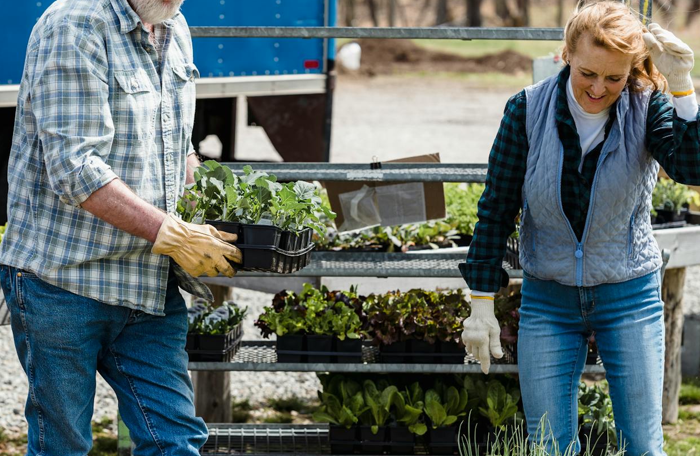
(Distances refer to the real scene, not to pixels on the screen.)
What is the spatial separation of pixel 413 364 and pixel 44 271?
1637mm

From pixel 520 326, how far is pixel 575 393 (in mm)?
232

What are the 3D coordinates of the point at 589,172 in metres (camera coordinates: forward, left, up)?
(3.31, -0.61, 0.14)

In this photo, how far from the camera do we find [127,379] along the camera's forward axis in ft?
10.1

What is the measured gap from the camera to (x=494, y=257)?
3.46 m

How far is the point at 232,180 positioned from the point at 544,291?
0.89 metres

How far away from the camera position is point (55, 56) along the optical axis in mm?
2807

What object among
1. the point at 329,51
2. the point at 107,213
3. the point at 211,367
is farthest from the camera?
the point at 329,51

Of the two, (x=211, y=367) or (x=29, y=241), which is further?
(x=211, y=367)

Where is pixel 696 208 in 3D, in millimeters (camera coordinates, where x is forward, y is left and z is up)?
(7213, -1927, 108)

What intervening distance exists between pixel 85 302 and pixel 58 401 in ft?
0.84

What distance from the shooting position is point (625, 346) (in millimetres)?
3368

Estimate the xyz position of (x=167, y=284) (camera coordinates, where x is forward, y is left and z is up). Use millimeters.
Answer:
(3102, 447, -138)

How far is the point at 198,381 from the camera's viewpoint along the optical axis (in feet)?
17.0

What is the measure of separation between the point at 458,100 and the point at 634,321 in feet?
62.9

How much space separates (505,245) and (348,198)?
1.13m

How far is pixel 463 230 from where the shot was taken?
5.52m

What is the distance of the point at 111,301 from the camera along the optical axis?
2.95 metres

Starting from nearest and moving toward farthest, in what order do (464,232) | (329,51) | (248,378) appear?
(464,232) < (248,378) < (329,51)

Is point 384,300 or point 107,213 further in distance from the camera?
point 384,300

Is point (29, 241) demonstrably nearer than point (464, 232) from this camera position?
Yes

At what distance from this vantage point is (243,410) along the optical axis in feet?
19.9

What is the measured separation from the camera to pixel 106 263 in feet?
9.70
